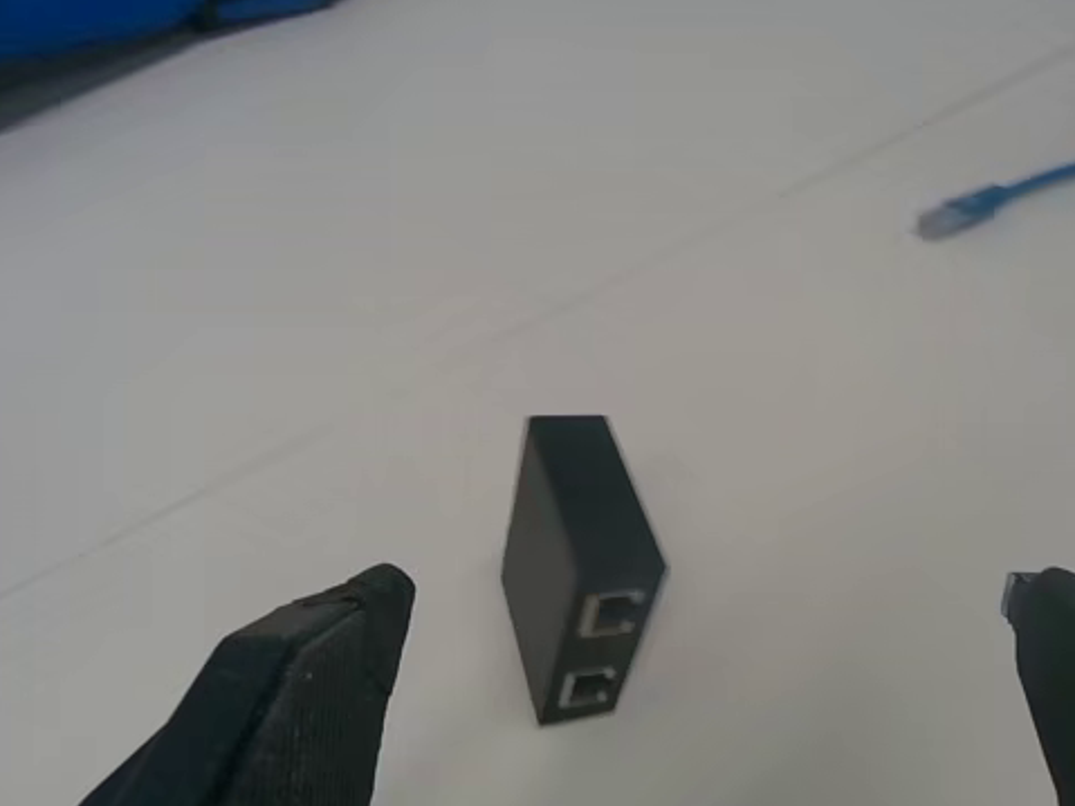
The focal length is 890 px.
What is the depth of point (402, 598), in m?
0.10
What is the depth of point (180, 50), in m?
0.39
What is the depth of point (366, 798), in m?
0.09
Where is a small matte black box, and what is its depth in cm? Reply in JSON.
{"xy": [575, 573], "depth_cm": 15.9}
